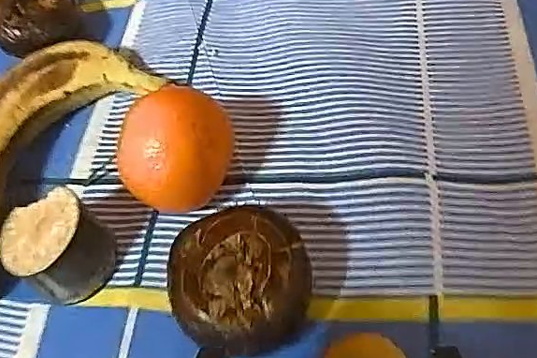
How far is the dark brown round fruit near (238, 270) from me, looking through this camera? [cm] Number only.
15.6
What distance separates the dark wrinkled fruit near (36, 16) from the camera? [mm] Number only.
230
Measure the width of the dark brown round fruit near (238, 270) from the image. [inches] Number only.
1.6
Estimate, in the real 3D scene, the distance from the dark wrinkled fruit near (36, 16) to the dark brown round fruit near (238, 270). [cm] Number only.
16.9
